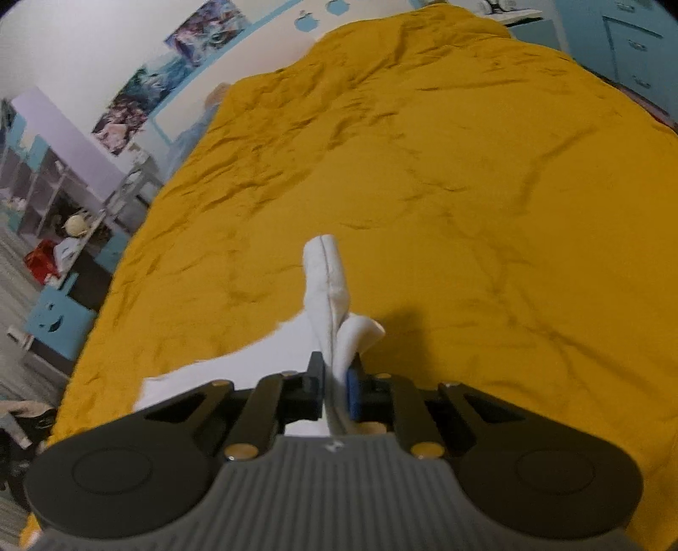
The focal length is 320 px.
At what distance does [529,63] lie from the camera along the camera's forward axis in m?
0.416

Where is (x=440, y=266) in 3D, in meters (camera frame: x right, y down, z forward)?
(0.095, -0.017, 0.279)

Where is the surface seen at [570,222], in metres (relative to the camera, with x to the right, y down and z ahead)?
(0.205, -0.055, 0.219)

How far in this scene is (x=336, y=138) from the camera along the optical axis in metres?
0.616

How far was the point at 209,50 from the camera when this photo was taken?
1222 millimetres

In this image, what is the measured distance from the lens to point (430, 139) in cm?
41.8

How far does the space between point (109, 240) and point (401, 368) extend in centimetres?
214.8

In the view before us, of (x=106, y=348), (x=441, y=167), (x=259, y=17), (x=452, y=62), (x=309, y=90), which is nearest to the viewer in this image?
(x=441, y=167)

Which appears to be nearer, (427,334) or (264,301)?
(427,334)

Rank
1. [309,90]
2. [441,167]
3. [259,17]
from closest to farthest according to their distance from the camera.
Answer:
[441,167] < [309,90] < [259,17]

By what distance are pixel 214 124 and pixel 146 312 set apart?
84.0cm

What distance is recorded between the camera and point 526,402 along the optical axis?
0.556 ft

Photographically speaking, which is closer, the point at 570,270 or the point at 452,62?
the point at 570,270

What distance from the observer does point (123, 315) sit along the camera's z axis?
77.9 centimetres

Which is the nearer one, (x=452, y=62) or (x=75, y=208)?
(x=452, y=62)

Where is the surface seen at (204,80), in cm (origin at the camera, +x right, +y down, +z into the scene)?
(-69.7, -107.7, 131.7)

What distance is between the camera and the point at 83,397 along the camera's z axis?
611 mm

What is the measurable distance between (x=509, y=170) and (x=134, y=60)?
199.2 centimetres

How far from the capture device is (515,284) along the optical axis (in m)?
0.223

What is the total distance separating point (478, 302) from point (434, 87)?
20.44 inches

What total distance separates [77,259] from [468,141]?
261.8cm

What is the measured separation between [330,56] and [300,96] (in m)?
0.187

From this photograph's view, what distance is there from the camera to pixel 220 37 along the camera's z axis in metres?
1.169
